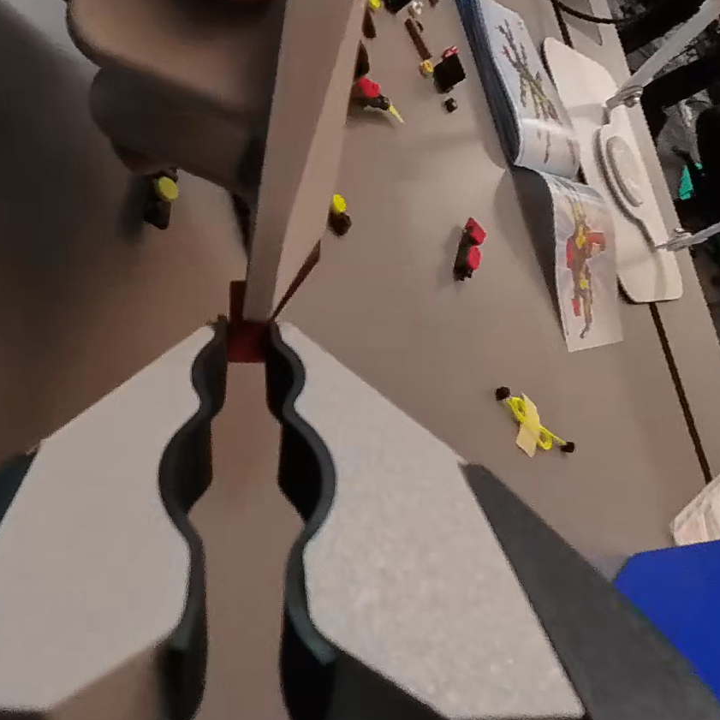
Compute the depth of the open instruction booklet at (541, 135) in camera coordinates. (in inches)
19.7

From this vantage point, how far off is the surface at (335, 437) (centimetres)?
10.0

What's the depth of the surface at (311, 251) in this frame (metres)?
0.149

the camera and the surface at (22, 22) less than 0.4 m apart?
yep

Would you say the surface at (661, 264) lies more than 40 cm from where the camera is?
yep

